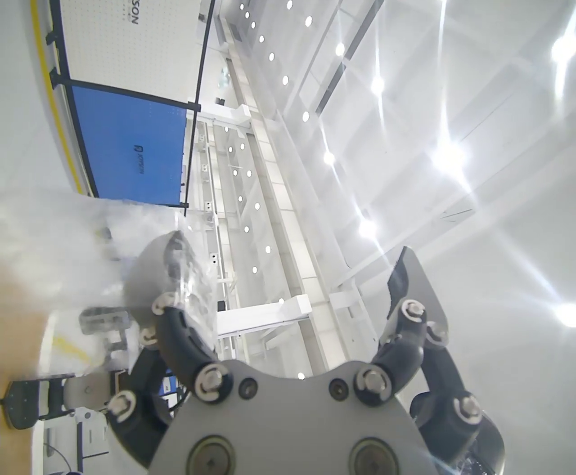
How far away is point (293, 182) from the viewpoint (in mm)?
6446

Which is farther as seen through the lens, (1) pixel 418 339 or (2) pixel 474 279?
(2) pixel 474 279

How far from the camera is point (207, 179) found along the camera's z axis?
734.1 cm

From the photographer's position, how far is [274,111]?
6957 mm

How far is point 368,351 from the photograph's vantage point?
4787 mm

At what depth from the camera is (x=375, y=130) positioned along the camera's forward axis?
4485 mm

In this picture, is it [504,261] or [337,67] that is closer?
[504,261]

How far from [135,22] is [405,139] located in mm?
4189

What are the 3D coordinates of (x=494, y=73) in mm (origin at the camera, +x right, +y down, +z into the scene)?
(2921, -2397, 2799)

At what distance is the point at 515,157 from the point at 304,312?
192.68 inches

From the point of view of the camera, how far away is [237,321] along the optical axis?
187.19 inches

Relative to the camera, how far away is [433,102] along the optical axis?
11.778 feet

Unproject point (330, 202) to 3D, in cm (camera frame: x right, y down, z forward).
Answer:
(94.5, -91.4, 559.8)

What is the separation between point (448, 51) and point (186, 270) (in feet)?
16.791

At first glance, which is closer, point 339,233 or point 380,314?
point 380,314

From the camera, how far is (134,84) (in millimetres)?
1767

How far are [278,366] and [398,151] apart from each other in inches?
237.96

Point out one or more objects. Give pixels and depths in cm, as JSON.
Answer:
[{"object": "blue partition panel", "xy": [131, 147], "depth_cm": 218.8}]
